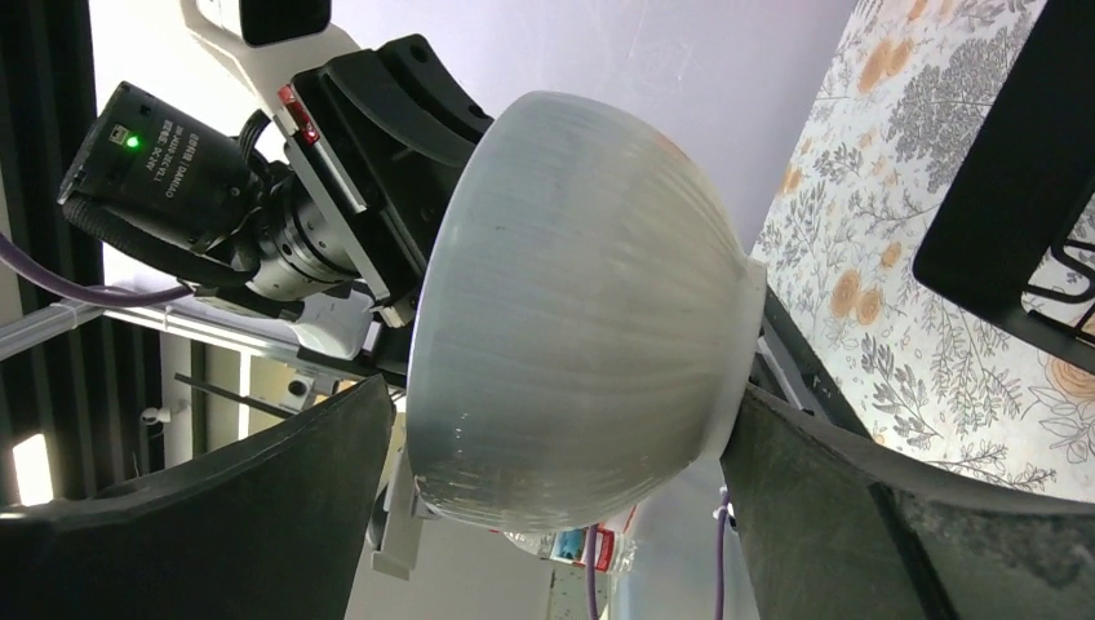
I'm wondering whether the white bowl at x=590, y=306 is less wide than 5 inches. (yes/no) yes
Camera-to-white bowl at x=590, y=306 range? 4.0 inches
